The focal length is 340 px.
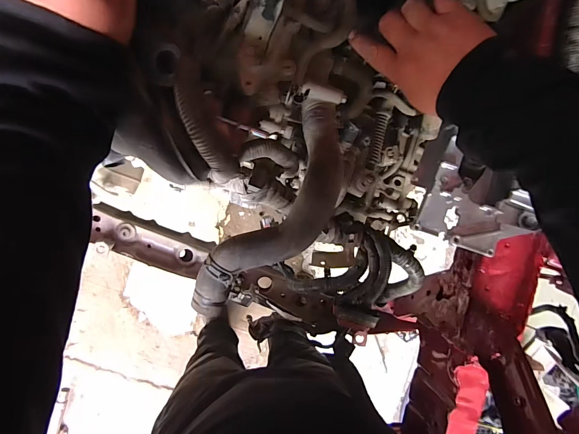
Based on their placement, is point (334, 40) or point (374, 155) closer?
point (334, 40)

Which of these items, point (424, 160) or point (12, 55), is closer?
point (12, 55)

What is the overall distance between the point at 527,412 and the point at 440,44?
1.429 ft

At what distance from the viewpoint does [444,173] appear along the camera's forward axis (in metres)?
0.521

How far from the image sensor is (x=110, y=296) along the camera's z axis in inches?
52.16

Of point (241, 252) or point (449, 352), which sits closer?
point (241, 252)

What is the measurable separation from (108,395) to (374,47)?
153.6cm

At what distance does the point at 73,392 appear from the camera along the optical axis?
1.316 meters

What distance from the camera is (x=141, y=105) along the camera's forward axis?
0.301 metres

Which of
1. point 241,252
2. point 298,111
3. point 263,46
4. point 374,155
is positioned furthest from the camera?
point 374,155

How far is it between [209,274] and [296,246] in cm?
10.2

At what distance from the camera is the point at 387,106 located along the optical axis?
1.744 ft

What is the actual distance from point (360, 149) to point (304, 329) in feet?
1.587

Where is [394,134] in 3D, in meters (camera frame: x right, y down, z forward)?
(0.180, -0.141, 0.590)

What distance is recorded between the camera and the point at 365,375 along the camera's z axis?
4.702 ft

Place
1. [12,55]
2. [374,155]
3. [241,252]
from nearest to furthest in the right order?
[12,55] < [241,252] < [374,155]

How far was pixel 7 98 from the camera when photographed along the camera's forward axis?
209 mm

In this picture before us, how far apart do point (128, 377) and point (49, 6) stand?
1.448 metres

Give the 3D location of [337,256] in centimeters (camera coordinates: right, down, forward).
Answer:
(7.8, 6.4, 55.6)

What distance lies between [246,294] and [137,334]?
84.6 cm

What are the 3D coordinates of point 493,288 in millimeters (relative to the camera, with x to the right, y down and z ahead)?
(329, 115, 562)

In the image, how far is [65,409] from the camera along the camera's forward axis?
4.252 ft

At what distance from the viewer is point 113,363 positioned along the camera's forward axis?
4.402 feet
